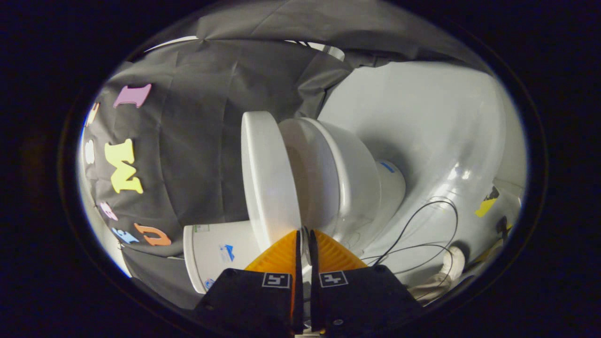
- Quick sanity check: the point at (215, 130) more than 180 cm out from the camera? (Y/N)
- N.
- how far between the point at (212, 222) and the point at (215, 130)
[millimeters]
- 854 mm.
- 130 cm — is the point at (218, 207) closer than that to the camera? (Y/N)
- Y.
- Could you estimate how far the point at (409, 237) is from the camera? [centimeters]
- 39.6 cm.
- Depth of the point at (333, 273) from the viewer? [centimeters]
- 7.1 cm.
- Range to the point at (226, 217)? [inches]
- 43.5 in.
